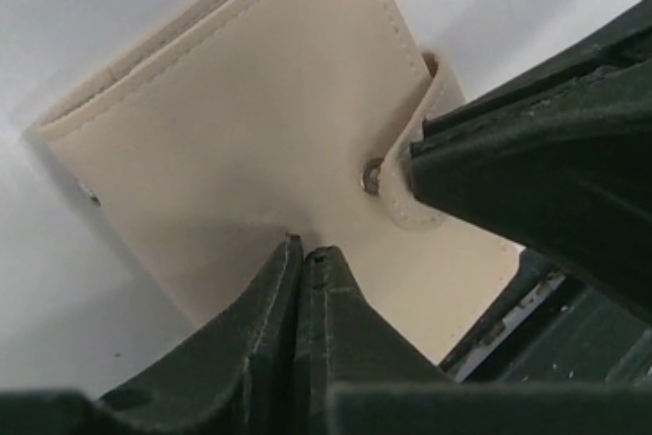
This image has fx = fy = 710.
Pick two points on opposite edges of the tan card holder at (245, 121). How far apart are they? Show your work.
Physical size ≈ 8.3 cm
Edges: (166, 291), (455, 78)
Apparent size = sqrt((455 - 166)^2 + (291 - 78)^2) = 359 px
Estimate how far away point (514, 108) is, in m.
0.124
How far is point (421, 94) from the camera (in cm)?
16.5
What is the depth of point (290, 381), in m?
0.079
